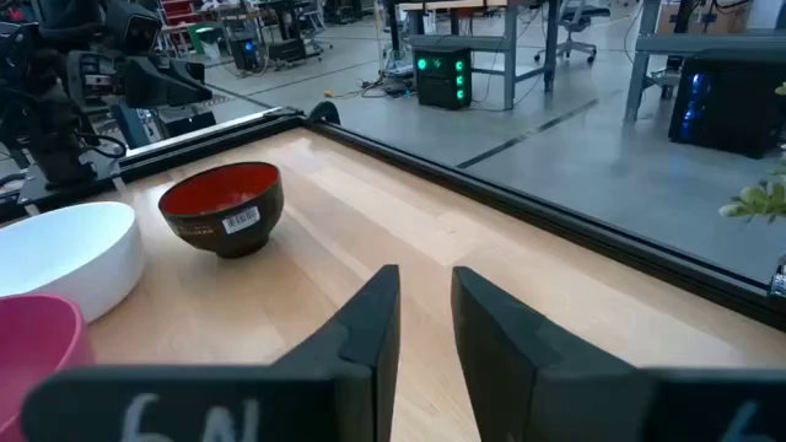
three-part TCP move to the pink bowl near (44, 344) ... left by 23.6 cm, down by 10.9 cm, forward by 11.4 cm
forward gap from fingertips along the approach axis to the white bowl near (82, 264) ... 17.8 cm
the small dark red bowl near (236, 215) forward offset from fingertips along the approach axis ... 22.9 cm
the small dark red bowl near (236, 215) left-right offset relative to the gripper ... left by 14.7 cm
sideways offset of the white bowl near (82, 264) from fingertips ... left by 25.2 cm
